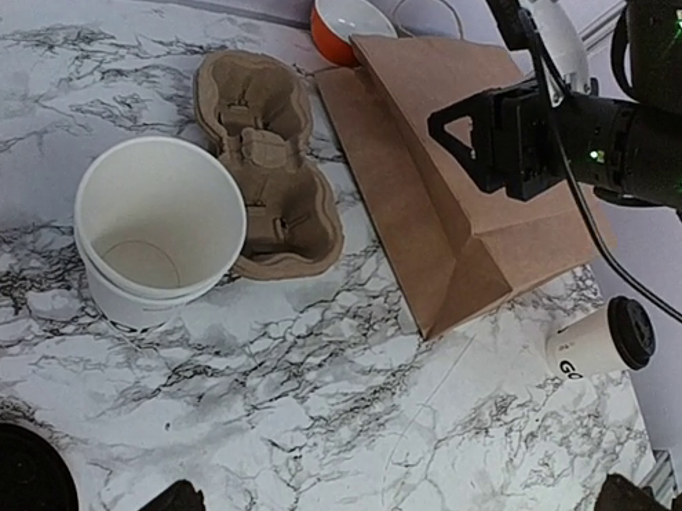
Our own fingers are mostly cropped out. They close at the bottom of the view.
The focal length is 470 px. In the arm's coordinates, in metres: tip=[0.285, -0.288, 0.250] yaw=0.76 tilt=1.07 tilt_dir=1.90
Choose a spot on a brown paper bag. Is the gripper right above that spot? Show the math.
Brown paper bag: at (466, 248)
Spot straight below the gripper: (182, 488)
Offset right in the image ~ 0.181 m
Offset up in the image ~ 0.198 m
Image right, in the arm's axes = (cos(yaw), sin(yaw)) = (cos(0.76), sin(0.76)) = (0.725, 0.689)
Image up, in the arm's axes = (-sin(yaw), cos(yaw)) = (-0.689, 0.725)
Move = offset right * image right + offset up * image up = 0.181 * (0.725, 0.689) + 0.198 * (-0.689, 0.725) = (-0.005, 0.268) m
New position = tip + move = (0.285, -0.288) + (-0.005, 0.268) = (0.280, -0.020) m
Distance to move = sqrt((-0.005)**2 + 0.268**2) = 0.268 m
Lined up (within 0.02 m)? 0.268 >= 0.02, so no
